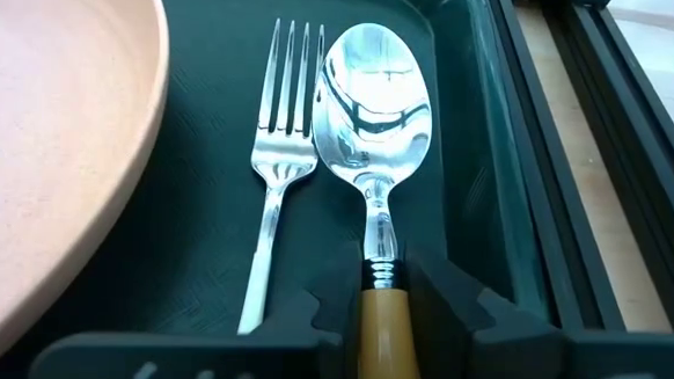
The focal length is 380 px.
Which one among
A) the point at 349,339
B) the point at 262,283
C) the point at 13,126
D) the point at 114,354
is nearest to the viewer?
the point at 114,354

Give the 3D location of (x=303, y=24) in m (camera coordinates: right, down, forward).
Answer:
(-0.017, -0.084, 0.192)

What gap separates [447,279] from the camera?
0.078 meters

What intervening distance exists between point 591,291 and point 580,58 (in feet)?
0.421

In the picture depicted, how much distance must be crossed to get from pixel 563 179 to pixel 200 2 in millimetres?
187

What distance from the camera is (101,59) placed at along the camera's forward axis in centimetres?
15.7

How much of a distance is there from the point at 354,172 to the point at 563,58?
5.71 inches

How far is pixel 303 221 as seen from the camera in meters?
0.136

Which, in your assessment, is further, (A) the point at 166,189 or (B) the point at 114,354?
(A) the point at 166,189

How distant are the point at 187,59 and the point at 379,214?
120 mm

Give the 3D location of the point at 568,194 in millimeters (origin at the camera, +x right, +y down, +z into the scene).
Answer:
(79, 2, 126)

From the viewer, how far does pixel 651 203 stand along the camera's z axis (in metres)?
0.133

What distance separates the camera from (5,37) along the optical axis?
15.9cm

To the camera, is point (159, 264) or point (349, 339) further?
point (159, 264)

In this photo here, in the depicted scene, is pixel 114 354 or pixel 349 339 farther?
pixel 349 339

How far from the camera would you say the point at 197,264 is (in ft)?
0.403

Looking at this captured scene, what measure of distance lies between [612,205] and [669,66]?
115 mm

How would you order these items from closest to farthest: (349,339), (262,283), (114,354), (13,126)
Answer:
1. (114,354)
2. (349,339)
3. (262,283)
4. (13,126)

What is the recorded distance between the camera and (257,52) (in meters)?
0.179

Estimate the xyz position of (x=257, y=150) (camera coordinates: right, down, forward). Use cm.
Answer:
(-3.1, -1.5, 14.5)

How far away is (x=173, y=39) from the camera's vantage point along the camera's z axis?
0.176 m

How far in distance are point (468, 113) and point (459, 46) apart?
0.040m

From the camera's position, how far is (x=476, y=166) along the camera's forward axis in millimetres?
136
